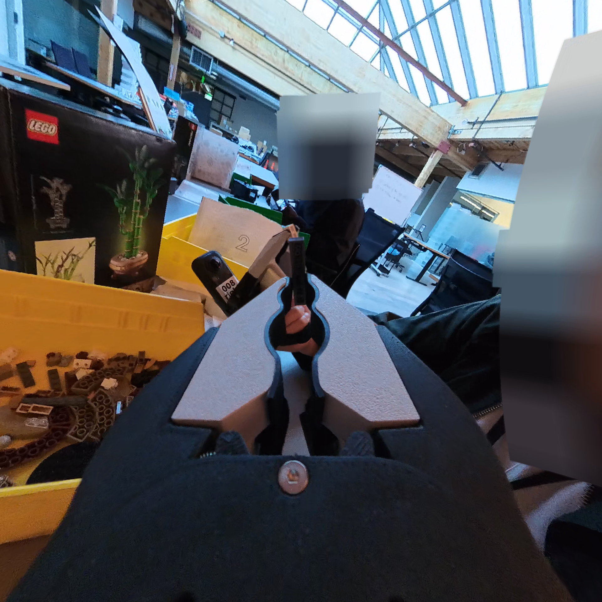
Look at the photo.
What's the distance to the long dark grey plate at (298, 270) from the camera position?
0.13 m
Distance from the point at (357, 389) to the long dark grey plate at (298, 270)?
0.08 m
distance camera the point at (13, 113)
0.22 m
